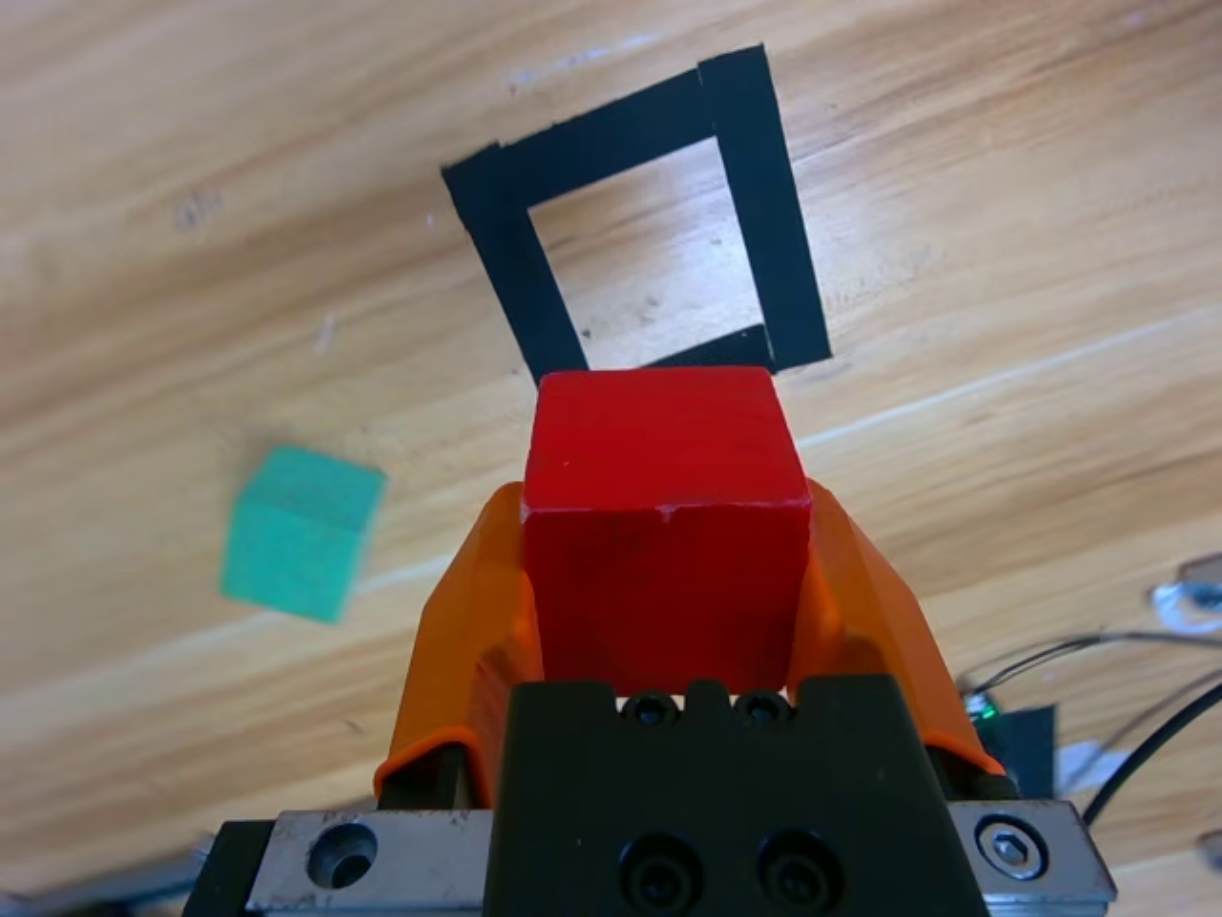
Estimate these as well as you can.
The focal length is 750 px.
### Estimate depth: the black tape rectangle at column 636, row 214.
23.8 cm

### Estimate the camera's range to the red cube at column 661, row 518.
10.6 cm

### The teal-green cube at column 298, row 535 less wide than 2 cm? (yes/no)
no

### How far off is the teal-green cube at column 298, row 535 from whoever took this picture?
24.1 cm

